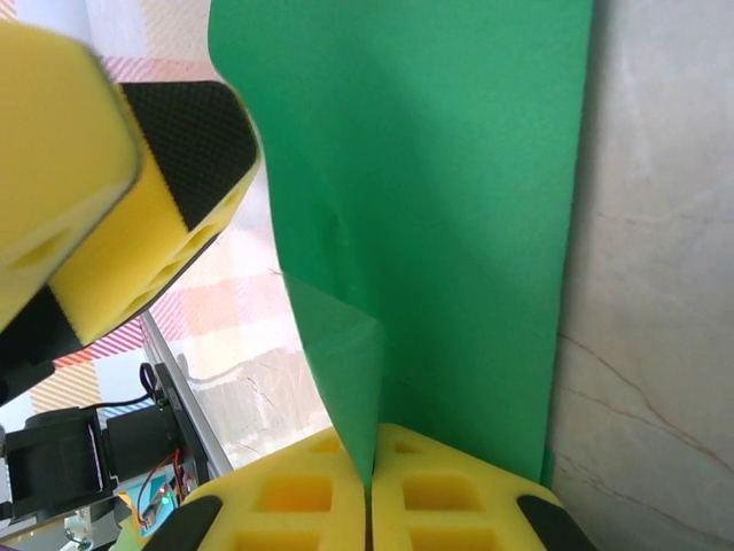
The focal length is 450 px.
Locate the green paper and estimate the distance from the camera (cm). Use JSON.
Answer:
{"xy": [459, 172], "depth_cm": 7.1}

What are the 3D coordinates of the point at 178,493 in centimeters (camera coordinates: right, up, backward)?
(-18.7, -22.0, -45.7)

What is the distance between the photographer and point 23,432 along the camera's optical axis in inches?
14.79

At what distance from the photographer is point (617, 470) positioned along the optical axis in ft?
0.202

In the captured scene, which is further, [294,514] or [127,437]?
[127,437]

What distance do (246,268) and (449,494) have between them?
0.456ft

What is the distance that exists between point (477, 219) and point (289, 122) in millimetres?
52

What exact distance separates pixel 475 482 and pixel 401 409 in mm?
31

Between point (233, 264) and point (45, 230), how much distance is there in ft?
0.535

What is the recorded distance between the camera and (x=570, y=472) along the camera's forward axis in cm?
6.8

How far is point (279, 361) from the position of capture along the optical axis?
6.86 inches

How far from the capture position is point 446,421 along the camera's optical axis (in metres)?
0.086

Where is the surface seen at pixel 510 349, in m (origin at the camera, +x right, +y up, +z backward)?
(0.024, -0.011, -0.071)

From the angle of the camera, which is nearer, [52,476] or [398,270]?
[398,270]

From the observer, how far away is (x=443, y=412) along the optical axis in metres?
0.086

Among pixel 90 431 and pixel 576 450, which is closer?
pixel 576 450

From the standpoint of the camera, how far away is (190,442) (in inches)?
15.73

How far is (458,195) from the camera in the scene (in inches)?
2.85
